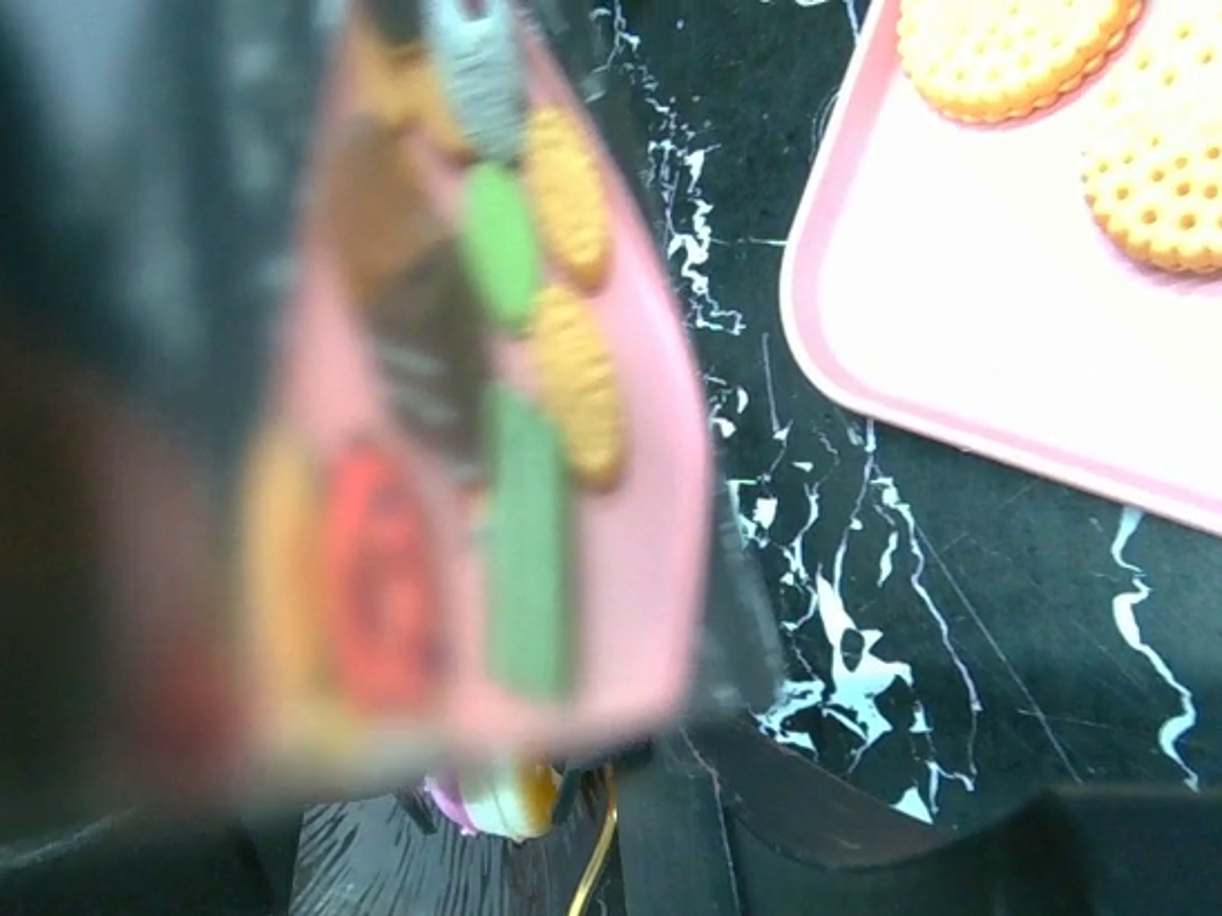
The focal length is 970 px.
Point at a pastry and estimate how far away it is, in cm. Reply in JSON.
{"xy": [999, 54], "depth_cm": 19.4}
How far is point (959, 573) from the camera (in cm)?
20.8
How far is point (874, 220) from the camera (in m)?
0.222
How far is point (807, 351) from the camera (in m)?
0.225
